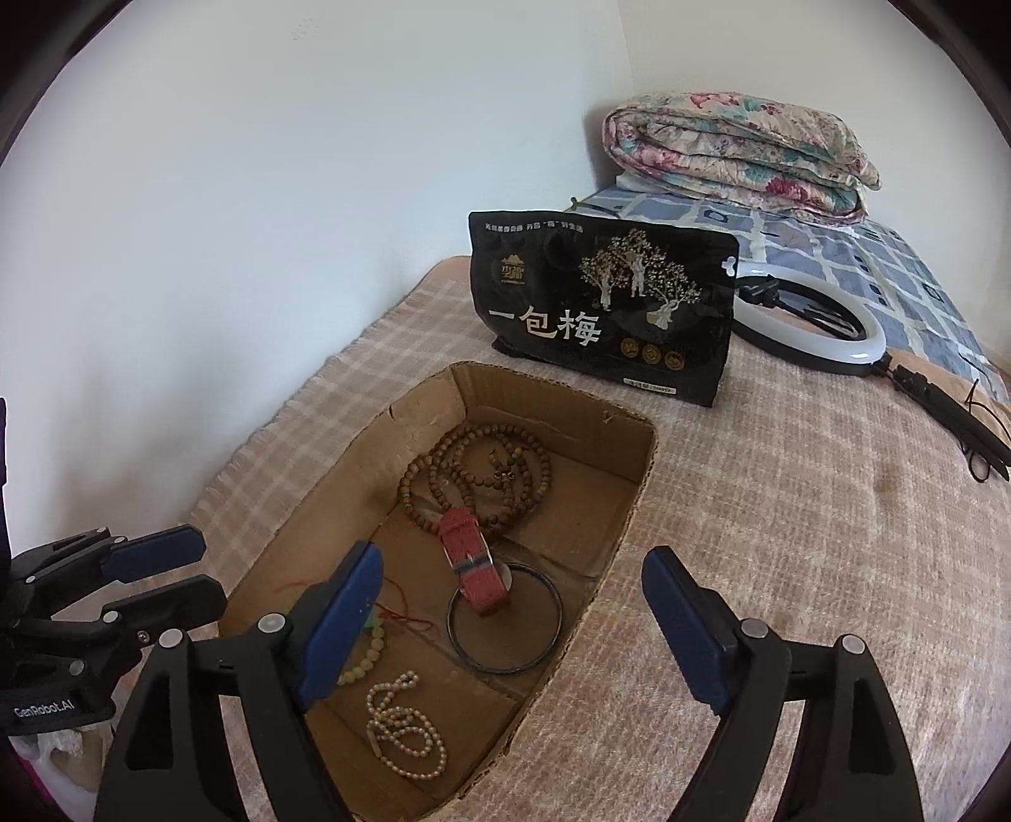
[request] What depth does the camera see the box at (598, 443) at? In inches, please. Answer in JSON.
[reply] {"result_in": 10.0}
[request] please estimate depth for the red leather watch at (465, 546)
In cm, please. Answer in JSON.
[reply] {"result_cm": 18.8}
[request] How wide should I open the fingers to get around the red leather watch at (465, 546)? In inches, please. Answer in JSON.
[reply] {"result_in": 0.8}
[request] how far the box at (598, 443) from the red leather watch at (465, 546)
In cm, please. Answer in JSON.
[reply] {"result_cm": 11.7}
